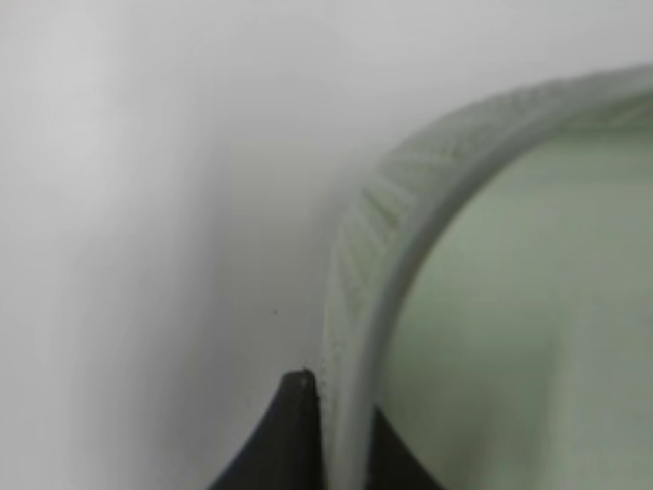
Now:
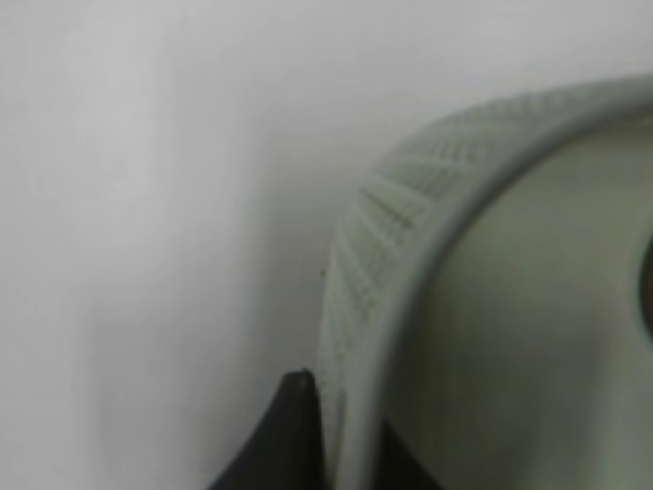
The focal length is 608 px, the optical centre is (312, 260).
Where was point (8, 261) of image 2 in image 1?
[41, 298]
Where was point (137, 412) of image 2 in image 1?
[136, 412]
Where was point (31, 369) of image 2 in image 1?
[55, 380]
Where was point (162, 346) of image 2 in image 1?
[158, 361]
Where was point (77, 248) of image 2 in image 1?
[96, 287]
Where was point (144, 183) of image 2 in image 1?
[150, 239]
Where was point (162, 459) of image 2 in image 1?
[154, 448]
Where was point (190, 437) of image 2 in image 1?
[177, 430]
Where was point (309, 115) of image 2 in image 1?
[275, 191]
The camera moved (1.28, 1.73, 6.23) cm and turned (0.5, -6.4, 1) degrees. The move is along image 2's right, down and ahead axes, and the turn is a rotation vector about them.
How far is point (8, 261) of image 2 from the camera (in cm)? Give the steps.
In image 1: (41, 298)
Lens distortion: small
Corrected for the turn = (41, 298) rotated by (-0.5, 6.4, -1) degrees = (119, 306)
Parallax in x = 119 - 8 = 111 px
Pixels from centre = 119 - 312 = -193 px
Depth = (focal length * move right - pixels from centre * move ahead) / parallax = (608 * 1.28 - (-193) * 6.23) / 111 = (778.24 - (-1202.39)) / 111 = 1980.63 / 111 = 17.8 cm
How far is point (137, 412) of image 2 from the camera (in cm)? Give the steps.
In image 1: (136, 412)
Lens distortion: small
Corrected for the turn = (136, 412) rotated by (-0.5, 6.4, -1) degrees = (210, 416)
Parallax in x = 210 - 137 = 73 px
Pixels from centre = 210 - 312 = -102 px
Depth = (focal length * move right - pixels from centre * move ahead) / parallax = (608 * 1.28 - (-102) * 6.23) / 73 = (778.24 - (-635.46)) / 73 = 1413.7 / 73 = 19.4 cm
